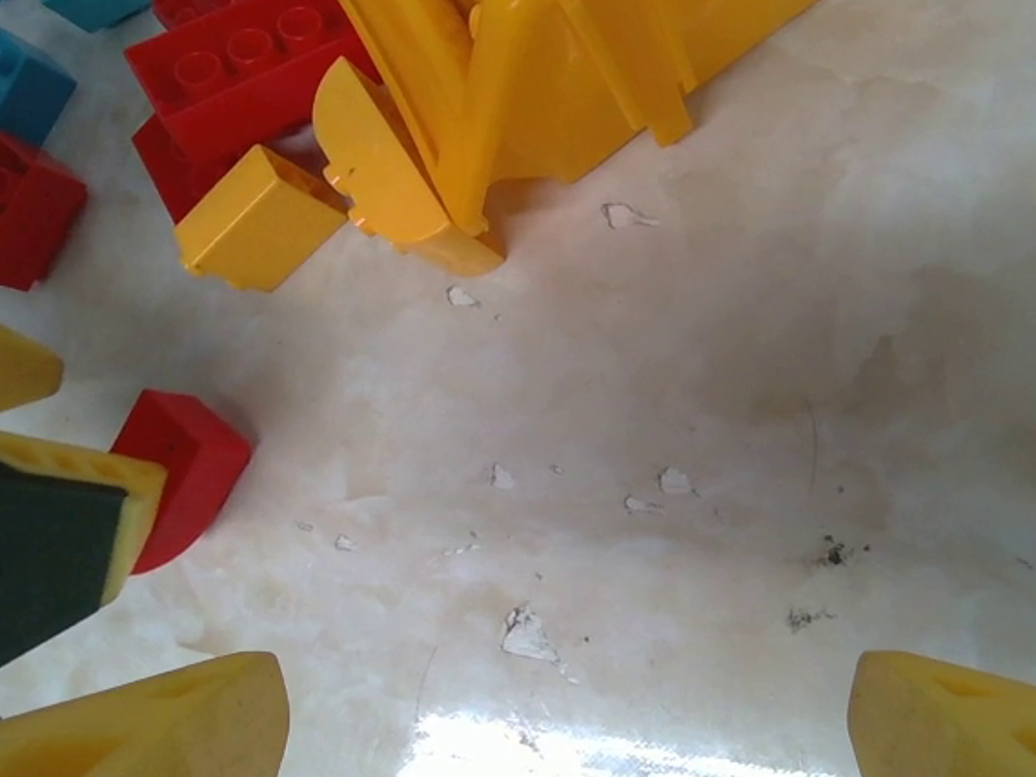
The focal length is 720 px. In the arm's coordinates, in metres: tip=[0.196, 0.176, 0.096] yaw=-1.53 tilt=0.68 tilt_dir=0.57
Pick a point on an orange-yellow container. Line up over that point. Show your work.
Orange-yellow container: pixel (565, 66)
Spot straight below the gripper: (703, 603)
Error right in the image: about -0.013 m
Error up in the image: about 0.111 m
Image right, in the arm's axes = (cos(yaw), sin(yaw)) = (cos(-1.53), sin(-1.53)) = (0.041, -0.999)
Image up, in the arm's axes = (-sin(yaw), cos(yaw)) = (0.999, 0.041)
Move = error right * image right + error up * image up = -0.013 * (0.041, -0.999) + 0.111 * (0.999, 0.041) = (0.110, 0.018) m
New position = tip + move = (0.196, 0.176) + (0.110, 0.018) = (0.306, 0.194) m
Length of the move = sqrt(0.110^2 + 0.018^2) = 0.111 m
Lined up already (within 0.02 m)? 0.111 >= 0.02, so no
